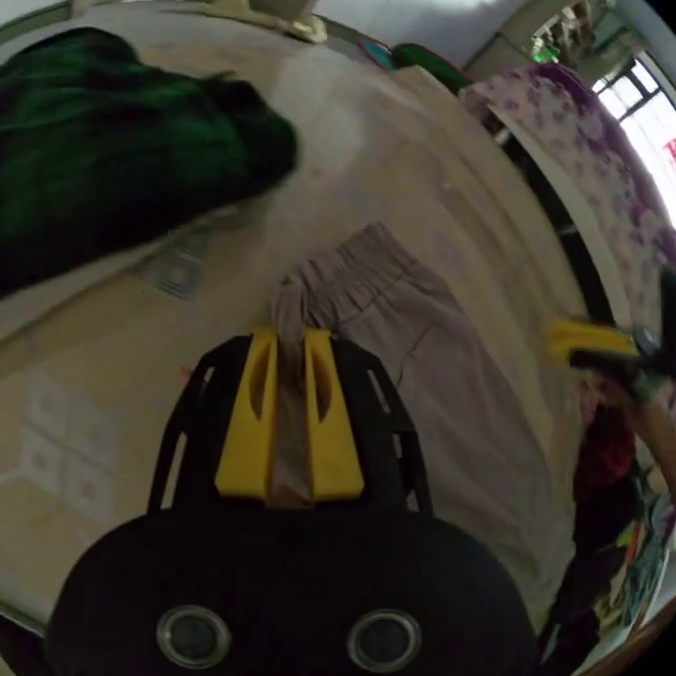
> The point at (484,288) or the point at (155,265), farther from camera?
The point at (484,288).
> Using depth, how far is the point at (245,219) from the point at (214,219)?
Approximately 23 millimetres.
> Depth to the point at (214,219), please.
Approximately 164 millimetres.
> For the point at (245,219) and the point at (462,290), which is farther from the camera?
The point at (462,290).
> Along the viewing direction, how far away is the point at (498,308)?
Approximately 375 millimetres.
